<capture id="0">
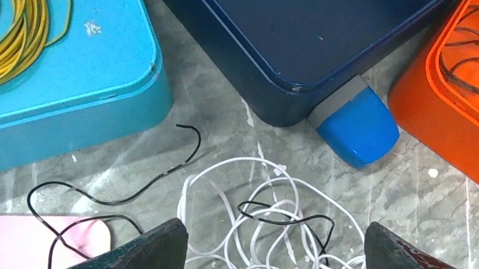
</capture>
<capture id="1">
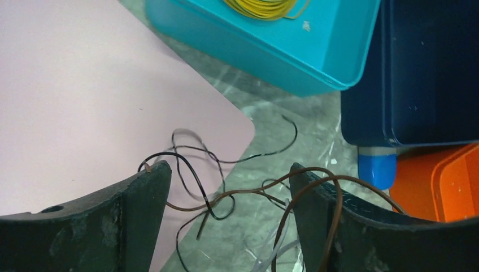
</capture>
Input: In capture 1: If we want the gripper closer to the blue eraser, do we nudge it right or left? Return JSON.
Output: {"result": "right"}
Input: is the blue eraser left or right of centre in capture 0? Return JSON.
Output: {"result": "right"}
